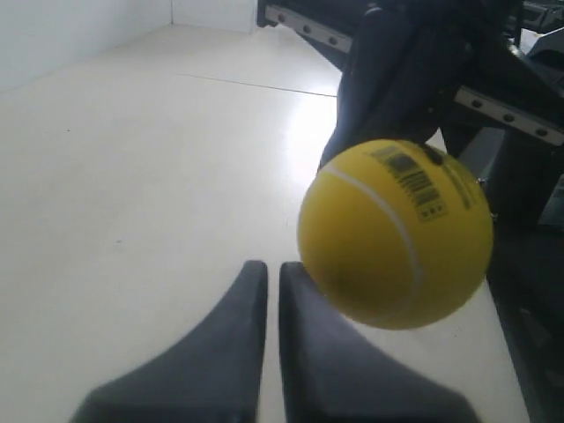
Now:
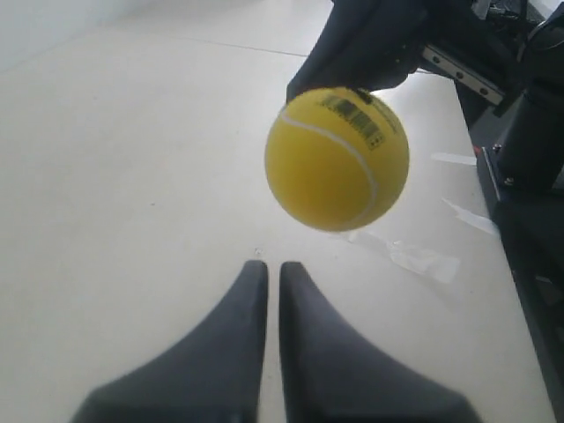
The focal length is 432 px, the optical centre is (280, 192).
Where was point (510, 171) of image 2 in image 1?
[495, 206]
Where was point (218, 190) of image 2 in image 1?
[198, 224]
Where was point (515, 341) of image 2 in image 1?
[504, 387]
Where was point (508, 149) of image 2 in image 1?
[492, 184]
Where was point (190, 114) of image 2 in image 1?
[175, 146]
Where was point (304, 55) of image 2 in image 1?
[292, 90]
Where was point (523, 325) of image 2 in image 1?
[512, 369]
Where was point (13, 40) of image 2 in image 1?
out of view
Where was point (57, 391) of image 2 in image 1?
out of view
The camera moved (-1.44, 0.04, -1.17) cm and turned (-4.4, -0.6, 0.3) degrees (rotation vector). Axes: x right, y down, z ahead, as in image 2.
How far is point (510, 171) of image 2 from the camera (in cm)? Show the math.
Same point in image 1: (495, 206)
Lens distortion: small
Without the rotation = (495, 206) rotated by (4.4, 0.6, -0.3) degrees = (501, 172)
Shift in x = 501 - 510 = -9 px, too small to triangulate
Depth ~ 46.5 cm
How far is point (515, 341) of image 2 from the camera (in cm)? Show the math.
Same point in image 1: (504, 387)
Lens distortion: small
Without the rotation = (504, 387) rotated by (4.4, 0.6, -0.3) degrees = (504, 348)
Shift in x = 504 - 515 = -11 px
Pixels from centre = 504 - 280 = 224 px
Depth = (focal length * move right - pixels from centre * move ahead) / shift = (432 * (-1.44) - 224 * (-1.17)) / (-11) = (-622.08 - (-262.08)) / (-11) = -360 / (-11) = 32.7 cm
